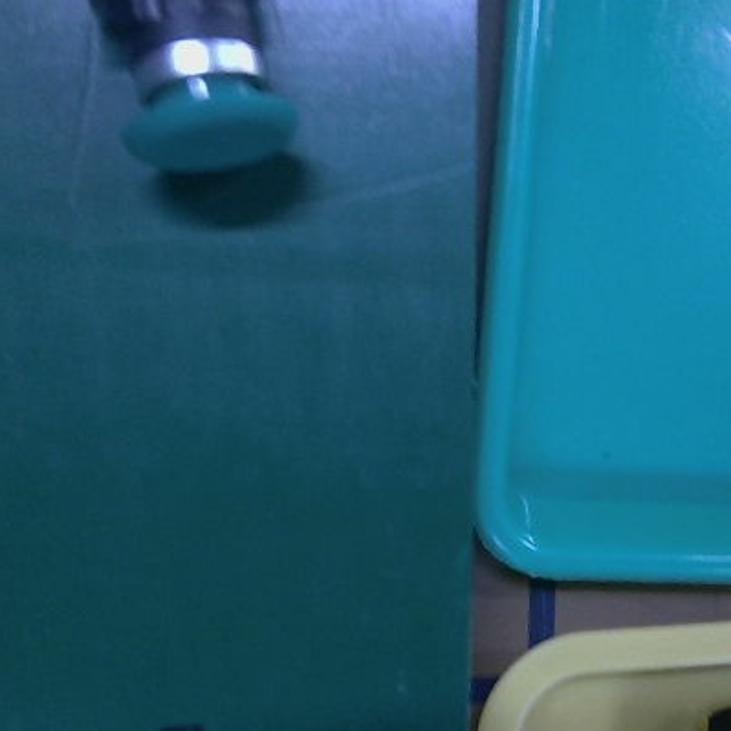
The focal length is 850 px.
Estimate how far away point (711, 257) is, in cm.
29.9
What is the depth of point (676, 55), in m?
0.287
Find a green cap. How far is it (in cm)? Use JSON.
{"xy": [207, 123], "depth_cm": 18.8}
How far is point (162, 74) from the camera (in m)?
0.188
